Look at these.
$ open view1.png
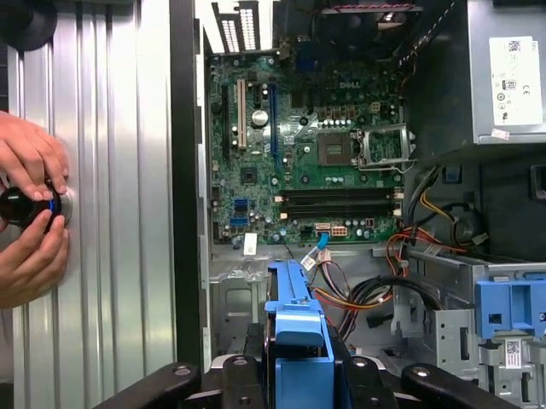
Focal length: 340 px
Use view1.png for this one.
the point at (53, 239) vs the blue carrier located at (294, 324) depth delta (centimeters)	29.5
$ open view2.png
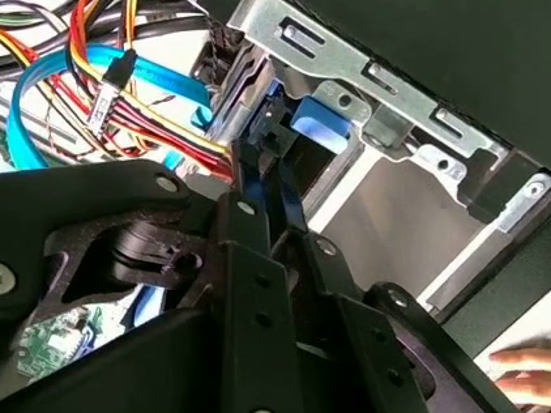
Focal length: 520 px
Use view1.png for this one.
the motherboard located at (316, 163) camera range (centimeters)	43.4
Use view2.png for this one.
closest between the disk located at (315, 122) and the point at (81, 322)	disk located at (315, 122)
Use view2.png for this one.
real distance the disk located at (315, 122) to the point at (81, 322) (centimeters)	27.5
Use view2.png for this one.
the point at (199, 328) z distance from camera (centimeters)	8.4
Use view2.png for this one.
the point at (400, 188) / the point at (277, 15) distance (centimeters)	15.1
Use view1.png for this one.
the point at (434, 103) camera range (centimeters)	35.7
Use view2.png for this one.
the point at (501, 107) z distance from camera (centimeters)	13.4
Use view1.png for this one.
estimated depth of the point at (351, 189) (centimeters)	42.7
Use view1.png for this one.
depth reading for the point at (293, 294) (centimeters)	16.0
